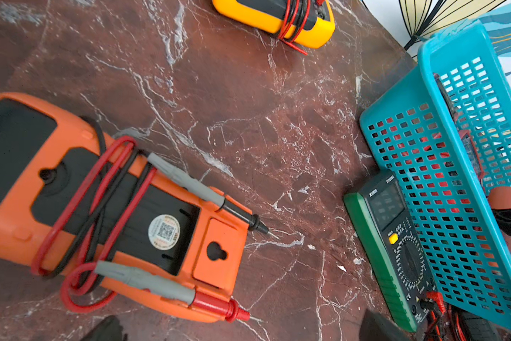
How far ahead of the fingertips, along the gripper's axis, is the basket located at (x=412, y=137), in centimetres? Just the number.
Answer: 21.5
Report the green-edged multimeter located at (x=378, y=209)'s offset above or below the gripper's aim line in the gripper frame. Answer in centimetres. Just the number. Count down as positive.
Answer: +7.0
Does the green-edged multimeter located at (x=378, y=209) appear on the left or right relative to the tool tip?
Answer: right
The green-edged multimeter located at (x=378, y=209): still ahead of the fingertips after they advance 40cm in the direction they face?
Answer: Nope.
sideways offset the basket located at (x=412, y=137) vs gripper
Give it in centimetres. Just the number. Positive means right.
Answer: +19.5
